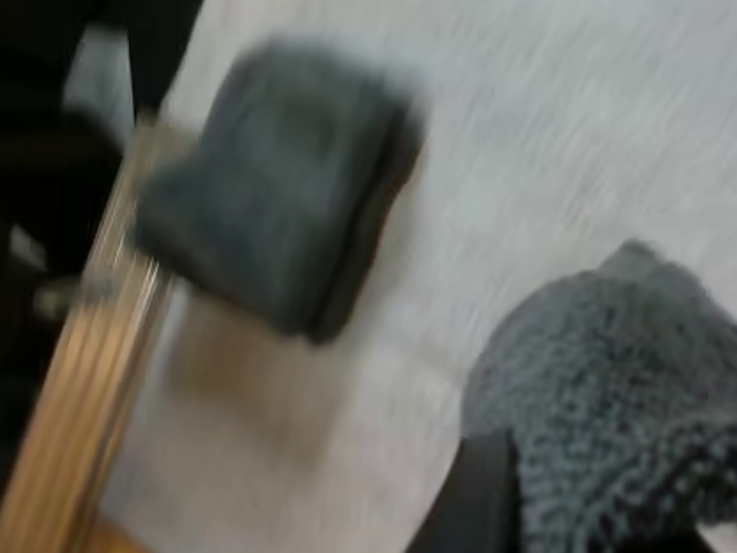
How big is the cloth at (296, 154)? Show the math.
Real span ≈ 14.0 cm
Edges: (222, 296), (345, 61)
Apparent span = √((345 − 222)² + (296 − 61)²) = 265 px
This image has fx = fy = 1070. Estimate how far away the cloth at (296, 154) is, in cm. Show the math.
Depth = focal length × real span ÷ apparent span = 1070 × 14.0 ÷ 265 = 56.5 cm
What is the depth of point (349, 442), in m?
0.570
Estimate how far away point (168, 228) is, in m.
0.597
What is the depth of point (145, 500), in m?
0.661
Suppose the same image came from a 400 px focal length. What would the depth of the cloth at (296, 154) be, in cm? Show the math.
Depth = focal length × real span ÷ apparent span = 400 × 14.0 ÷ 265 = 21.1 cm
